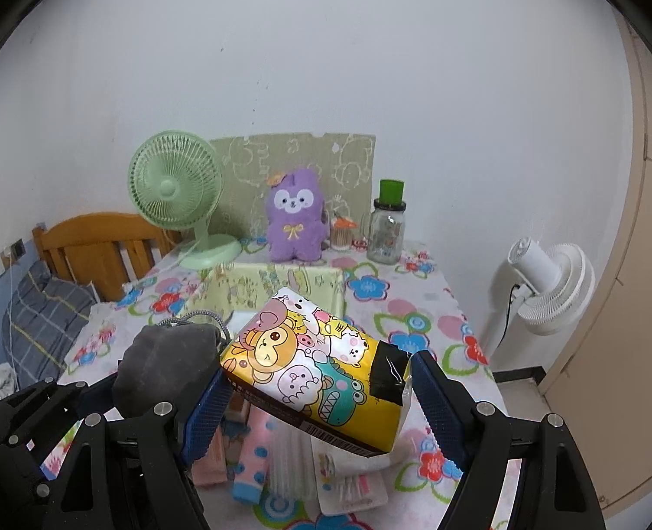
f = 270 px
- larger camera distance the spot at pixel (x=504, y=359) or the spot at pixel (x=464, y=247): spot at pixel (x=504, y=359)
- the spot at pixel (x=284, y=313)-the spot at pixel (x=277, y=452) closer to camera: spot at pixel (x=284, y=313)
- d(the spot at pixel (x=516, y=395), the spot at pixel (x=277, y=452)) (meters): 1.343
- which farther the spot at pixel (x=402, y=497) or the spot at pixel (x=448, y=192): spot at pixel (x=448, y=192)
- the spot at pixel (x=516, y=395) observed depth (meters): 0.974
- the spot at pixel (x=464, y=247) / the spot at pixel (x=448, y=192) distance (meters): 0.180
